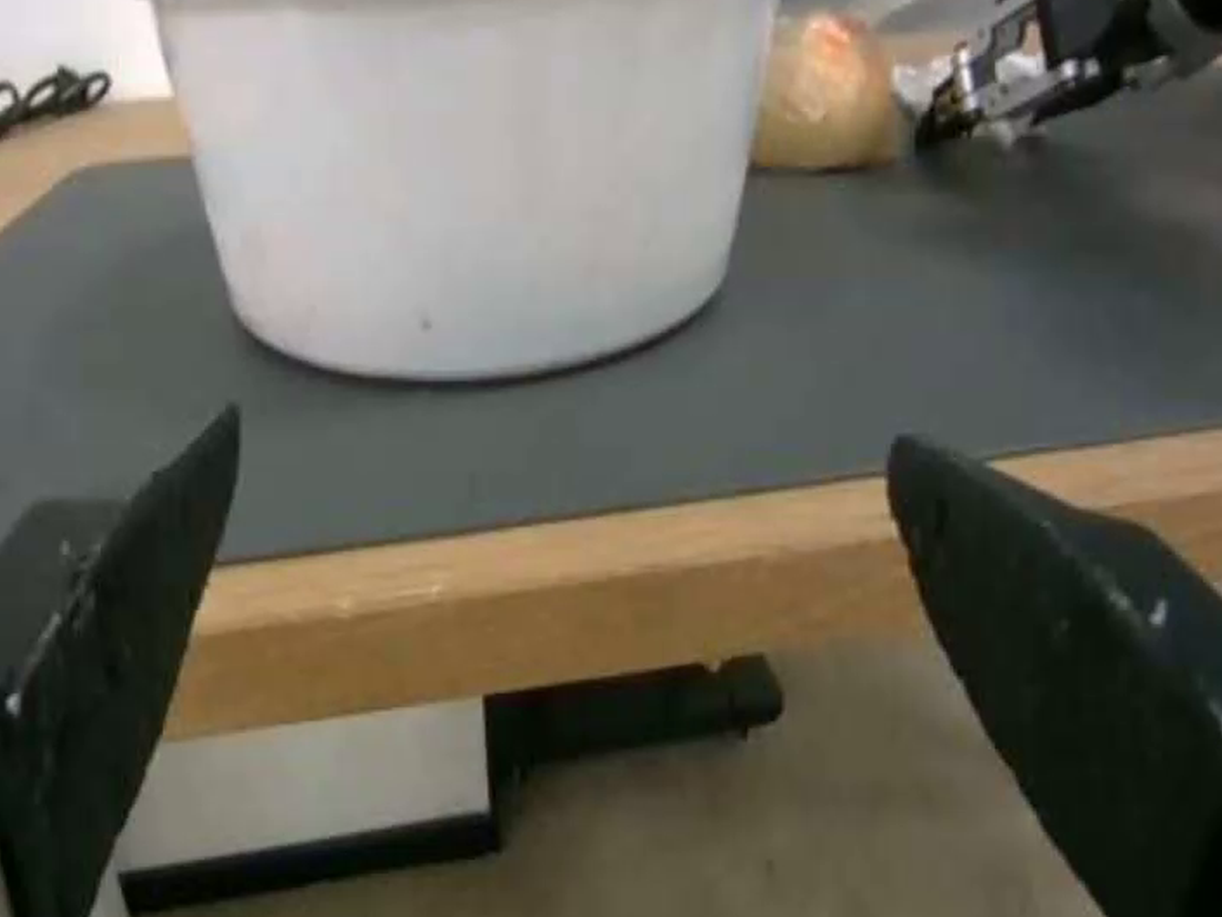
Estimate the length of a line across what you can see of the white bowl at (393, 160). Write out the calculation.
Physical size ≈ 18.5 cm
Edge pixels: (198, 174), (751, 135)
Size in the image = √((751 − 198)² + (174 − 135)²) = 554 px
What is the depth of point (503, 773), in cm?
120.7
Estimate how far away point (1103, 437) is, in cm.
24.0
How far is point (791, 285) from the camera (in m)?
0.330
